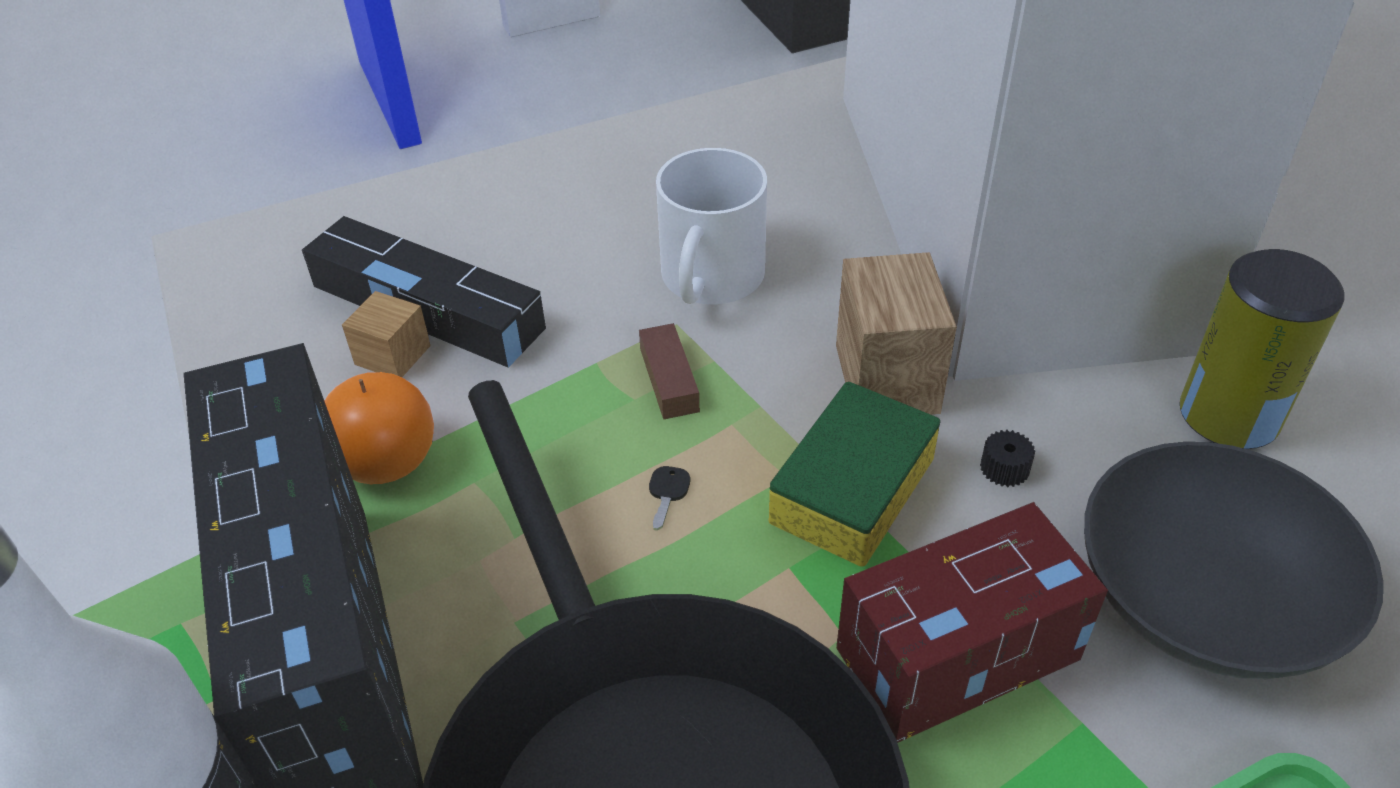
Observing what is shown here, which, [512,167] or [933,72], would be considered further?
[512,167]

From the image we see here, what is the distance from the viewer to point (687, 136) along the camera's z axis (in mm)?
1055

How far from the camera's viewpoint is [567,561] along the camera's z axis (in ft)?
2.216

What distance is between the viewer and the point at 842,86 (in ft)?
3.631

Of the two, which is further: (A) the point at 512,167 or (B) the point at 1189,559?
(A) the point at 512,167

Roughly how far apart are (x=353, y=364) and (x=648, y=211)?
272mm

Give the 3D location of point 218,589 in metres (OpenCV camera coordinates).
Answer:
(-0.219, 0.089, 0.542)

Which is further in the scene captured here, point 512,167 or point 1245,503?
point 512,167

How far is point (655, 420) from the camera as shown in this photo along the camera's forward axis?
81.7cm

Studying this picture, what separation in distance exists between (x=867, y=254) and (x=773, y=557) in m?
0.304

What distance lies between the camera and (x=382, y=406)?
29.20 inches

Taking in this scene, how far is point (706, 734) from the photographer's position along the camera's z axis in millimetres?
649

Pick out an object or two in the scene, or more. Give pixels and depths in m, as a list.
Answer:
- mug (712, 235): 0.853 m
- block (896, 328): 0.756 m

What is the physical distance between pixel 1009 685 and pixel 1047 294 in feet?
0.879

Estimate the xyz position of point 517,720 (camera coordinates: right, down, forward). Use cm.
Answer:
(-9.8, 17.6, 64.3)

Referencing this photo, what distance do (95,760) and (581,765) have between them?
26.7 centimetres

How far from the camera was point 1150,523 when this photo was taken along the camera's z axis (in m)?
0.736

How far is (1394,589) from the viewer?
71.0 cm
